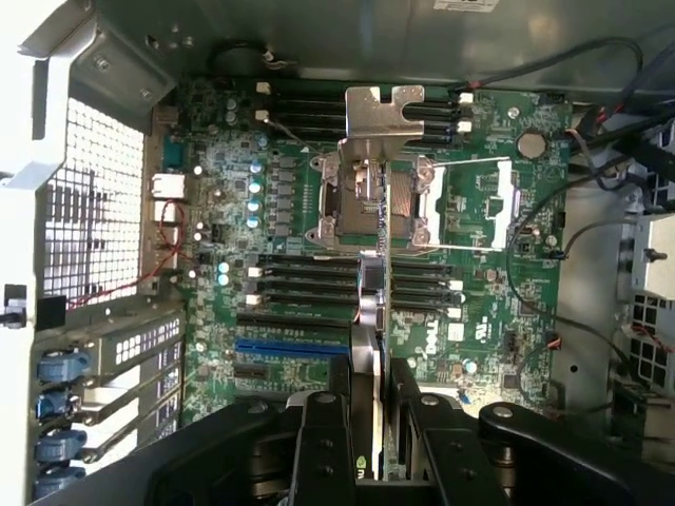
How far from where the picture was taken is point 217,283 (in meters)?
0.32

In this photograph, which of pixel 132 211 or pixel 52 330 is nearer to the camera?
pixel 52 330

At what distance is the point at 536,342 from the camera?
311 mm

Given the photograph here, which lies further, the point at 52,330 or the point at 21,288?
the point at 52,330

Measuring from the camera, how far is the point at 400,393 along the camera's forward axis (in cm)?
11.9

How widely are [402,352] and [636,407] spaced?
149mm

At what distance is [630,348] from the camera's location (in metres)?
0.31

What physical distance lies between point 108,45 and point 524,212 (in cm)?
28.1

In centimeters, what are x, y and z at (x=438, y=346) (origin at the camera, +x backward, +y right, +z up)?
(-31.5, 7.7, -6.7)

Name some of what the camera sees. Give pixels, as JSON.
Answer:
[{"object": "gpu", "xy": [377, 201]}]

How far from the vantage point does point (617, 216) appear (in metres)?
0.32

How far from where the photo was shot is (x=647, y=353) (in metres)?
0.29

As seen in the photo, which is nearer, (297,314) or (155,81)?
(155,81)

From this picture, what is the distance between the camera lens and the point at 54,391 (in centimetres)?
20.8

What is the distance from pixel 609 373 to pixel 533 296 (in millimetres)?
91

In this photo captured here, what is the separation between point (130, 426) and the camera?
0.25 meters

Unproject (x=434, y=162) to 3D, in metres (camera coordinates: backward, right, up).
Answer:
(-0.309, 0.072, 0.071)

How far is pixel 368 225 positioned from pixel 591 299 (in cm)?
18.4
